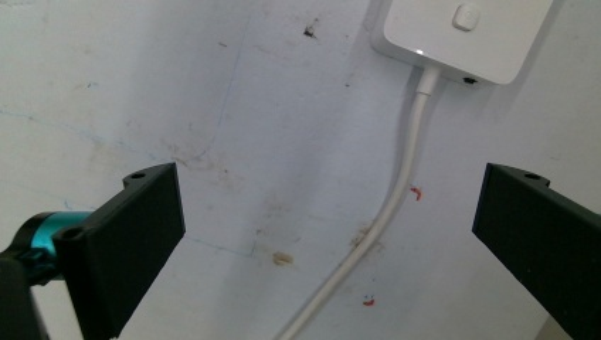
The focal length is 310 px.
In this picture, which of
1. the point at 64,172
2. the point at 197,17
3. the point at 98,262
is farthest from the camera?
the point at 64,172

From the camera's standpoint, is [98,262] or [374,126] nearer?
[98,262]

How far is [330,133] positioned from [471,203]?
11.7 centimetres

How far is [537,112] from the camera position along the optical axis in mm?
213

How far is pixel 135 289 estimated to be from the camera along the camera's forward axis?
0.241 feet

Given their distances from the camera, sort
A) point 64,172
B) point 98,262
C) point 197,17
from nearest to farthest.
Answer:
1. point 98,262
2. point 197,17
3. point 64,172

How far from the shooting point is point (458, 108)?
0.21 m

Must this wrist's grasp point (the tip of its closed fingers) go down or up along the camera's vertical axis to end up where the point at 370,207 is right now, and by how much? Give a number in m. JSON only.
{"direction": "down", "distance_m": 0.022}

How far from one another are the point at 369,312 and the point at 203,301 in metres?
0.13

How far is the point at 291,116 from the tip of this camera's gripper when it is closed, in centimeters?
11.1

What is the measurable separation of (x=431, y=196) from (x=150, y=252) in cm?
19.8

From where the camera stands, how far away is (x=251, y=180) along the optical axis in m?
0.22

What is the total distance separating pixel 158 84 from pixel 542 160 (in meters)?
0.28

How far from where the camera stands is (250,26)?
0.20 m

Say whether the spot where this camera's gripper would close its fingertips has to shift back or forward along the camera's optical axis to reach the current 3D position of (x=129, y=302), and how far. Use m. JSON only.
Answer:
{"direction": "back", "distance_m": 0.041}

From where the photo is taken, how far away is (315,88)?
0.21 m

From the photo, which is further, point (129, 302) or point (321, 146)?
point (321, 146)

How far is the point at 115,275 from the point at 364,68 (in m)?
0.19

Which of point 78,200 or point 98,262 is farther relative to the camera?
point 78,200

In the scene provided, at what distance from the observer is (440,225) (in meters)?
0.23

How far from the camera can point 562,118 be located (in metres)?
0.21

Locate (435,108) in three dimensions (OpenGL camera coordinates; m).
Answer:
(0.095, 0.042, -0.212)

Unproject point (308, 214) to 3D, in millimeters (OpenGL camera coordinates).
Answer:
(7, -34, -227)

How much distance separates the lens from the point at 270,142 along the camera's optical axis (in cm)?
21.7

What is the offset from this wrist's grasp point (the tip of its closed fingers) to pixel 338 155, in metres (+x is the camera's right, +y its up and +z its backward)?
(0.017, 0.017, -0.106)

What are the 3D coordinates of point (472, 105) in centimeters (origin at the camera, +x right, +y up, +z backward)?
(12.1, 4.4, -21.2)

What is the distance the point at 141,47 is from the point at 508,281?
12.61 inches
